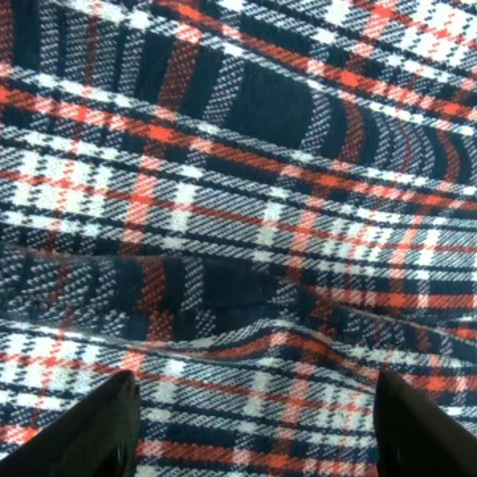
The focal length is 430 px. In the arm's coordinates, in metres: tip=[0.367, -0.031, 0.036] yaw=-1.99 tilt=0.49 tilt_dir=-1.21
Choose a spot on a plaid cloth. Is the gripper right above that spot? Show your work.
Plaid cloth: pixel (252, 199)
Where the gripper would land: (221, 348)
Error right in the image ≈ 0.011 m
Error up in the image ≈ 0.041 m
Image right, in the arm's axes = (cos(yaw), sin(yaw)) = (cos(-1.99), sin(-1.99)) = (-0.407, -0.913)
Image up, in the arm's axes = (-sin(yaw), cos(yaw)) = (0.913, -0.407)
Move = error right · image right + error up · image up = 0.011 · (-0.407, -0.913) + 0.041 · (0.913, -0.407) = (0.033, -0.027) m
New position = tip + move = (0.367, -0.031) + (0.033, -0.027) = (0.400, -0.058) m
Length of the move = √(0.033² + (-0.027)²) = 0.043 m
Lined up (within 0.02 m)? 0.043 ≥ 0.02, so no
